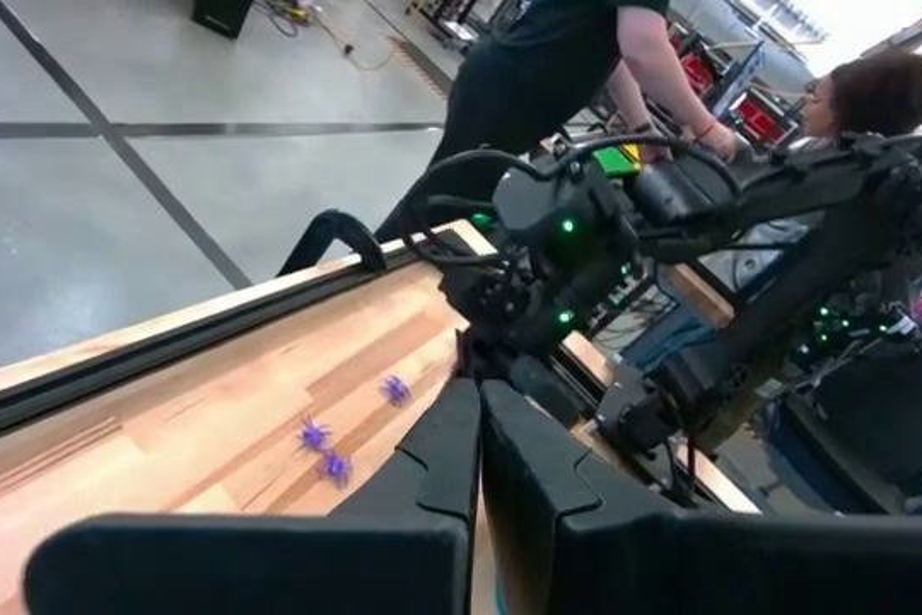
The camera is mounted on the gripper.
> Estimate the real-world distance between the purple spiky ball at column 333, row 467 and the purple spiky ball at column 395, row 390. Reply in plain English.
The segment joining the purple spiky ball at column 333, row 467 and the purple spiky ball at column 395, row 390 has a length of 123 mm.
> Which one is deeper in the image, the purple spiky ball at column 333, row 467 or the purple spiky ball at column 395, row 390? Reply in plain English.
In terms of distance to the camera, between the purple spiky ball at column 395, row 390 and the purple spiky ball at column 333, row 467 the larger belongs to the purple spiky ball at column 395, row 390.
